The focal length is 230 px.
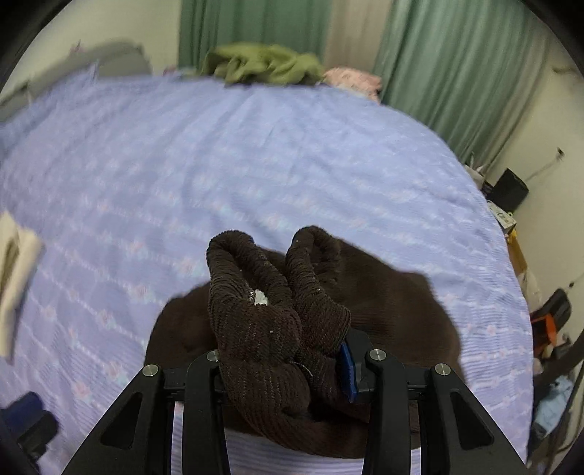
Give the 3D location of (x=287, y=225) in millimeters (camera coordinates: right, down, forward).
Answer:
(-12, -36, 304)

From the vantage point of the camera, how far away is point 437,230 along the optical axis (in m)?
0.378

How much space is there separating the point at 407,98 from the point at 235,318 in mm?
1973

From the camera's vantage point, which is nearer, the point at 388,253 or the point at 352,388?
the point at 352,388

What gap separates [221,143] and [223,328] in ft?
1.378

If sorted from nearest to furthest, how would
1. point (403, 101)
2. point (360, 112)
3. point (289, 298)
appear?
point (289, 298) → point (360, 112) → point (403, 101)

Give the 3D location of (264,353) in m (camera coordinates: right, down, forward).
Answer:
(-0.011, 0.037, 0.076)

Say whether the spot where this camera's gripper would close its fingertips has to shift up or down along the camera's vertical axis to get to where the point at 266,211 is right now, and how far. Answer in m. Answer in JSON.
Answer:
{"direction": "up", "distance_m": 0.092}

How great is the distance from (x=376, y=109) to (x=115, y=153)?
3.381ft

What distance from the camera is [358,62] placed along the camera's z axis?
1.237 metres

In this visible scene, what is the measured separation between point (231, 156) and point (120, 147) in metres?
0.297

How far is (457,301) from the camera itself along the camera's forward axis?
0.292m

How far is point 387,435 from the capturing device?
0.040 meters

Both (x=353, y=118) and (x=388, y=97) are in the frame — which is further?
(x=388, y=97)

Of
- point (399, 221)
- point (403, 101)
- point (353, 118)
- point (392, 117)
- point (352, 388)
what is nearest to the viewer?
point (352, 388)

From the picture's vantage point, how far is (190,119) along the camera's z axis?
0.456 m

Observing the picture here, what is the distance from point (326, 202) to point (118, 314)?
0.331 meters

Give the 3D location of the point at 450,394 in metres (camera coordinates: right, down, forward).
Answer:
(0.052, 0.048, 0.050)

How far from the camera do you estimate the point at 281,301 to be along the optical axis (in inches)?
3.84

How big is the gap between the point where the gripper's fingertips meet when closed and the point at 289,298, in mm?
35

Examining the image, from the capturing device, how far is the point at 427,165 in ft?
1.883

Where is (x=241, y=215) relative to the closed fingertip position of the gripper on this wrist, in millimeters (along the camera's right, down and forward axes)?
(-75, -85, 170)

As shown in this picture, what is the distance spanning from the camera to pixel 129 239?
0.248 metres

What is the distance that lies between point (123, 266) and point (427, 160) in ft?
2.701

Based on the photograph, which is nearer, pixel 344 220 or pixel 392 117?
pixel 344 220

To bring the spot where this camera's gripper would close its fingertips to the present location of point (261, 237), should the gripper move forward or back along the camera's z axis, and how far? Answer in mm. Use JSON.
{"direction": "forward", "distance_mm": 155}

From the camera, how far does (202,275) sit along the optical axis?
24.0cm
